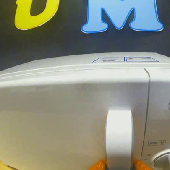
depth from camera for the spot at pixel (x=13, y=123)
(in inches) 6.0 inches
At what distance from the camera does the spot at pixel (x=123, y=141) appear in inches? 3.6 inches
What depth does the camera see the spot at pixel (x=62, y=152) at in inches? 5.7 inches
